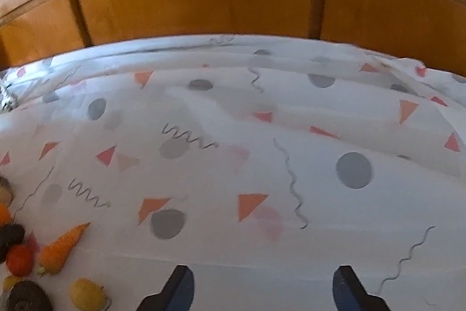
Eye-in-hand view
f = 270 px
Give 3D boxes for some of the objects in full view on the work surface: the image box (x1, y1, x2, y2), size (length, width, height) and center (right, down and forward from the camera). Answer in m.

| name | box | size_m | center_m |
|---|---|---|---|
| orange toy carrot | [35, 222, 90, 276] | [0.067, 0.021, 0.017] | [-0.156, 0.075, 0.200] |

